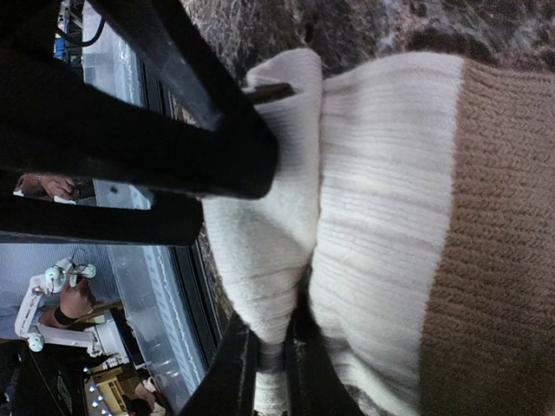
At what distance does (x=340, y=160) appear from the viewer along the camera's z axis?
0.061 metres

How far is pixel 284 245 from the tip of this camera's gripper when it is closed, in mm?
25

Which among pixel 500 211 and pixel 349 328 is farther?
pixel 349 328

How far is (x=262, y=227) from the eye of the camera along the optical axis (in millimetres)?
68

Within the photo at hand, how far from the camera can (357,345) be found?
0.205 feet

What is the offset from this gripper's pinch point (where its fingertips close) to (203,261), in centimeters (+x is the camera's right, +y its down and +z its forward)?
(-3.5, -0.2, 7.1)

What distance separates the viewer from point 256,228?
68 mm

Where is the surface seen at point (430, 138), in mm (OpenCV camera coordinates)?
(28, -12, 45)

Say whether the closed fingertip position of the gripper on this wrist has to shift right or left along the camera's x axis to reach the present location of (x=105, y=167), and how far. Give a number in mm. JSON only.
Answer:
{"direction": "left", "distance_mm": 24}

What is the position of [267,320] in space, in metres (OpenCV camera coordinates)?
(0.000, 0.026, 0.067)

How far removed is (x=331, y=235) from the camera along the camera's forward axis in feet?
0.210

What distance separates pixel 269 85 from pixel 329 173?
0.96 inches

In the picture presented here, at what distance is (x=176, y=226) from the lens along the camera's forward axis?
0.279ft

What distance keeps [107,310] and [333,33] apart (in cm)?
97.2

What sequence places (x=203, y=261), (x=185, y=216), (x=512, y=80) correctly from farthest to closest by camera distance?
(x=203, y=261) > (x=185, y=216) > (x=512, y=80)

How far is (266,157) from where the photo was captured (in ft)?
0.205

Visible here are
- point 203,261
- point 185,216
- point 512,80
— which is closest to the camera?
point 512,80

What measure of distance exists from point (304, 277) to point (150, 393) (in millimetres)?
618

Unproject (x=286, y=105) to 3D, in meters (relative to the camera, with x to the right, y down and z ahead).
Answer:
(0.004, -0.022, 0.061)

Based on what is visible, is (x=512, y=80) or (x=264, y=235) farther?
(x=264, y=235)

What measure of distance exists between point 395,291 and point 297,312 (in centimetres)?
2.6

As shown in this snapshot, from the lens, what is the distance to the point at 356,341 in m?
0.063

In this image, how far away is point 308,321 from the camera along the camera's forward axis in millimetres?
65

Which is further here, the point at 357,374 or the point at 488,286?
the point at 357,374

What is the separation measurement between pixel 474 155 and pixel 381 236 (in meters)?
0.023

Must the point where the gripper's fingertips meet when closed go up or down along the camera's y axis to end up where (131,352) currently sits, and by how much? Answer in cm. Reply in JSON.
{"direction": "down", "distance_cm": 33.3}

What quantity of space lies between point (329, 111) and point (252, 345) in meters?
0.055
